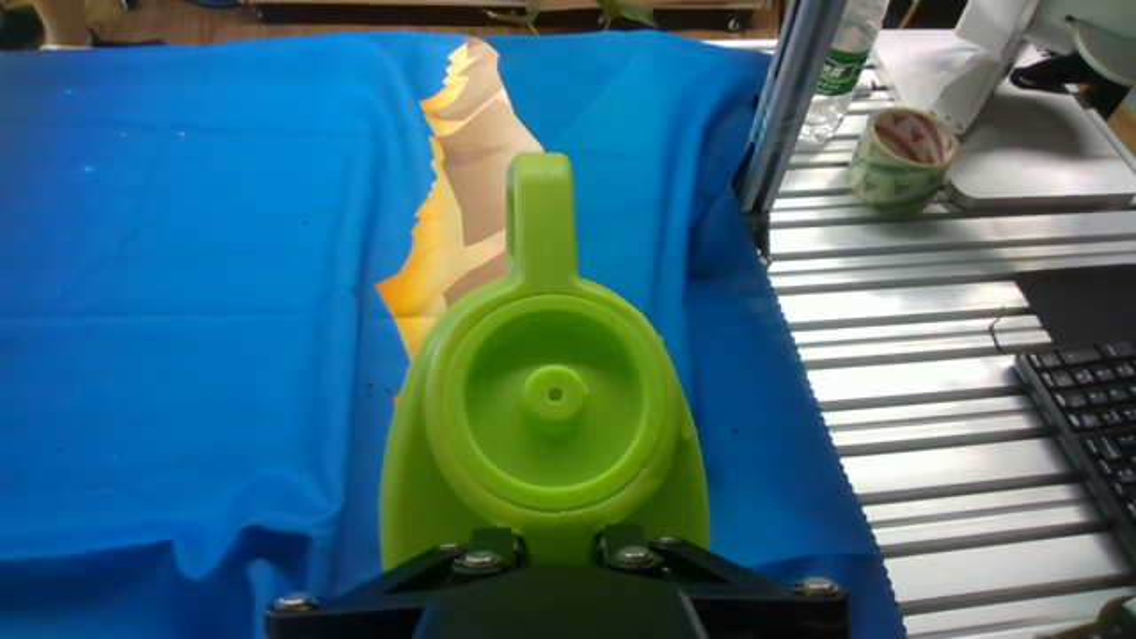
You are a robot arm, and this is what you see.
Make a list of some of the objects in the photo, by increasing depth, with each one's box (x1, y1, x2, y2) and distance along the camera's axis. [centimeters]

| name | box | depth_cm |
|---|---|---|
| blue printed cloth | [0, 34, 903, 639] | 61.7 |
| black keyboard | [1015, 341, 1136, 561] | 63.5 |
| clear plastic bottle | [799, 0, 888, 144] | 81.7 |
| white monitor stand | [873, 30, 1136, 208] | 84.2 |

